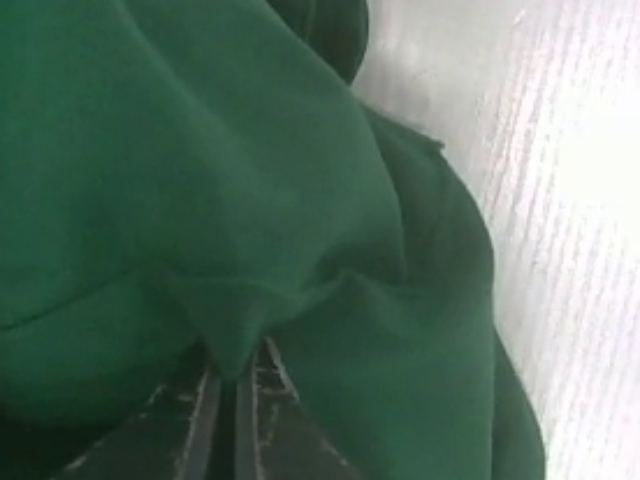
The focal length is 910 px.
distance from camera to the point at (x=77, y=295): 5.7 inches
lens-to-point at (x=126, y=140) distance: 5.6 inches
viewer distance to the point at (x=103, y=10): 5.6 inches
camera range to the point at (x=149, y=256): 5.7 inches
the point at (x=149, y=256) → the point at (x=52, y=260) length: 0.6 inches
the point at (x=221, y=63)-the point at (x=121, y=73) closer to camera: the point at (x=121, y=73)
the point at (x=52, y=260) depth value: 5.7 inches
